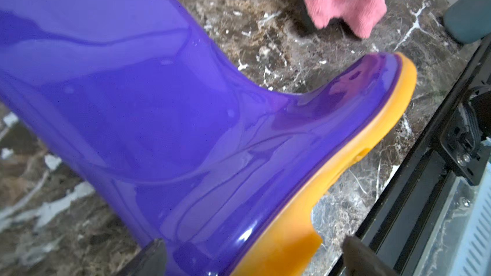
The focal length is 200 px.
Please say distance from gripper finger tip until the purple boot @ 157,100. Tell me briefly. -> Approximately 121 mm.
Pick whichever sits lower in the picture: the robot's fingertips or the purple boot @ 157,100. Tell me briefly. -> The robot's fingertips are lower in the picture.
